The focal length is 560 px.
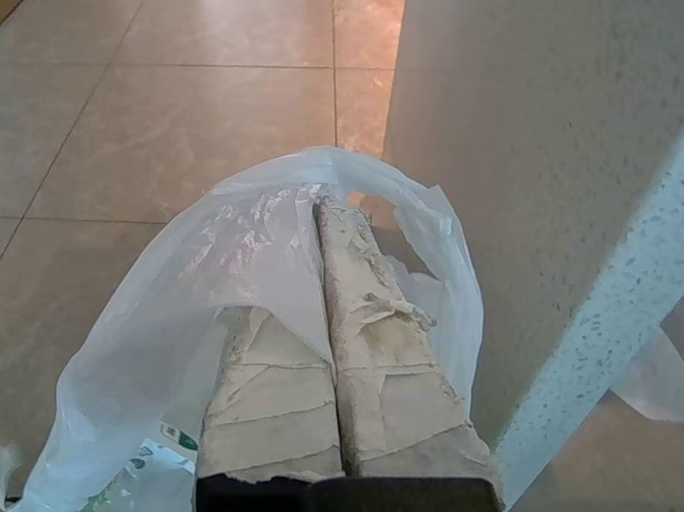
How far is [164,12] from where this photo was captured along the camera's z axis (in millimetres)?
1654

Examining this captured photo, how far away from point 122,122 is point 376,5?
3.062 ft

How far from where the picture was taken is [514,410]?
33.9 cm

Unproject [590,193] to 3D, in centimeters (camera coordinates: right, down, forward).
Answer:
(10.8, -2.8, 26.3)

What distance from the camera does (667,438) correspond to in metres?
0.827

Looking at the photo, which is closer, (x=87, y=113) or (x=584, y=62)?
(x=584, y=62)

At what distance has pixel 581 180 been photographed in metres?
0.272

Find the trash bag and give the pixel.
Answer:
(159, 460)

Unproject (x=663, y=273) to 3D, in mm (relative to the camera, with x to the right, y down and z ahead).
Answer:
(133, 7, 253)

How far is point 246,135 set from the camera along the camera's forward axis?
1.230m

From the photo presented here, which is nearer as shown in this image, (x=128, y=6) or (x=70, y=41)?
(x=70, y=41)

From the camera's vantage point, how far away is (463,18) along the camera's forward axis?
470 millimetres

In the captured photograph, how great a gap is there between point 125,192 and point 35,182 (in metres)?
0.196

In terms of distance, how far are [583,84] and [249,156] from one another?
0.968 m

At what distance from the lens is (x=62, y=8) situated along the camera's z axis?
5.385 feet

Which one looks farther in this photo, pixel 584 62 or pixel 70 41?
pixel 70 41

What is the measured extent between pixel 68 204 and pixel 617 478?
39.56 inches

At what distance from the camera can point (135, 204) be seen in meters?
1.049
